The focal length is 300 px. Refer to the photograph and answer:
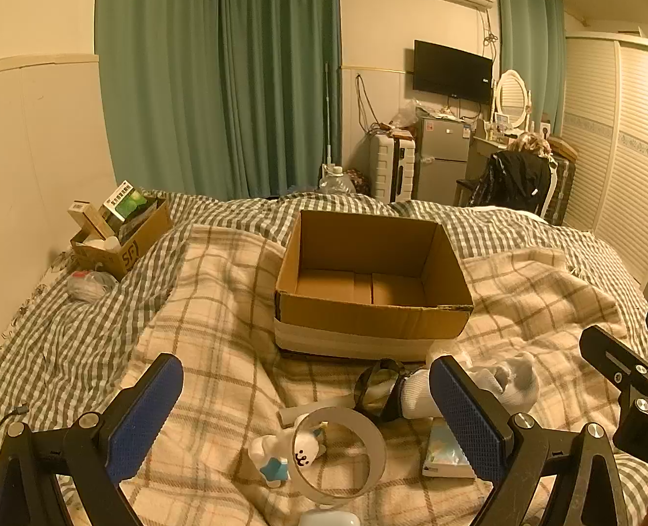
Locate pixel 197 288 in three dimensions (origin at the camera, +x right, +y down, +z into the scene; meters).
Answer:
(-0.172, 0.034, 0.382)

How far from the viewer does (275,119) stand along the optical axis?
2.21m

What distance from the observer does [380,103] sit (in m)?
2.13

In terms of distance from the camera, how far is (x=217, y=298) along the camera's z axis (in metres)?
0.36

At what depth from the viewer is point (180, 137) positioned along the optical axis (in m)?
1.38

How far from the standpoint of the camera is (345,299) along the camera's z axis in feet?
1.46

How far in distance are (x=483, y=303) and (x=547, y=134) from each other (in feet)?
9.41

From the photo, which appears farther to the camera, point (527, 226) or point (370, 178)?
point (370, 178)

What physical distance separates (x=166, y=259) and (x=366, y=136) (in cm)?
216.9

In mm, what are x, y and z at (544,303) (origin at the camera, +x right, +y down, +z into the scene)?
(332, 57, 359)

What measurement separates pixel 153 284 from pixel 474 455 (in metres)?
0.50

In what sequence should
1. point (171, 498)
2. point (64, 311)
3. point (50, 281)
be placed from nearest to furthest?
point (171, 498) < point (64, 311) < point (50, 281)

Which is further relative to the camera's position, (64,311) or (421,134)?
(421,134)

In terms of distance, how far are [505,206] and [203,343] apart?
163.4cm

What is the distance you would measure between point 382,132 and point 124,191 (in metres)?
1.91

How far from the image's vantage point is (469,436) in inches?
2.81

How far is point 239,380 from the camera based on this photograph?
29.0 centimetres

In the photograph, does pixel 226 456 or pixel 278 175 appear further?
pixel 278 175

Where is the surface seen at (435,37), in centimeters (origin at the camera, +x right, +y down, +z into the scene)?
(93.6, -182.8, 180.4)

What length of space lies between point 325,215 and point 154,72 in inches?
46.43

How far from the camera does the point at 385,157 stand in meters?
1.96

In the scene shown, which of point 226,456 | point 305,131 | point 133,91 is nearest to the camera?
point 226,456

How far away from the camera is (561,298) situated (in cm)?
35.2
